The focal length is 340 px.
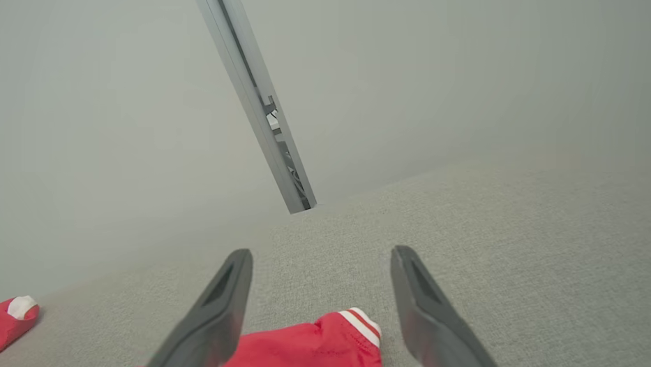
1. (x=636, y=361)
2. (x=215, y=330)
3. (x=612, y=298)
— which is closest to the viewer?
(x=215, y=330)

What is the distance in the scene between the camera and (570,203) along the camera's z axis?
12.67 inches

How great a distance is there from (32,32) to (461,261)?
84.0 cm

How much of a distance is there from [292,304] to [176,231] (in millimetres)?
590

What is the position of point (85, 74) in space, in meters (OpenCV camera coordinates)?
(-0.477, -0.217, 0.671)

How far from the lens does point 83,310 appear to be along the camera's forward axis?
1.402ft

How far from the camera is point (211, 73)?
684mm

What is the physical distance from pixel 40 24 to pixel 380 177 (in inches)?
28.99

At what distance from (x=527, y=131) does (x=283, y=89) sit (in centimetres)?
50.7

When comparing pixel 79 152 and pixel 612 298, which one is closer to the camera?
pixel 612 298

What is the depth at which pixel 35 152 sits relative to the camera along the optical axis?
0.717 metres

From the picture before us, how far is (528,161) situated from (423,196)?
0.132 m

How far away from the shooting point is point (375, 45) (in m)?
0.667

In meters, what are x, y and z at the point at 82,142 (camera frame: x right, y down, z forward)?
(-0.519, -0.087, 0.718)

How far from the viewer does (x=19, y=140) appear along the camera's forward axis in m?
0.706

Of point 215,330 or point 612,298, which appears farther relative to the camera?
point 612,298

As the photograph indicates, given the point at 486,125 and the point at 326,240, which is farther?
the point at 486,125

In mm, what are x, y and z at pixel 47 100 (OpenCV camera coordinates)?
(-568, -171, 684)

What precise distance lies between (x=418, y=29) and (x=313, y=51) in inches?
7.88

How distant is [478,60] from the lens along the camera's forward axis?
2.200ft

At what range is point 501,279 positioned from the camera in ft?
0.874

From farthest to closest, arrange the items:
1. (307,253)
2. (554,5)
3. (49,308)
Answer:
(554,5), (49,308), (307,253)

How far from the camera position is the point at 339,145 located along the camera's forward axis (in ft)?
2.429
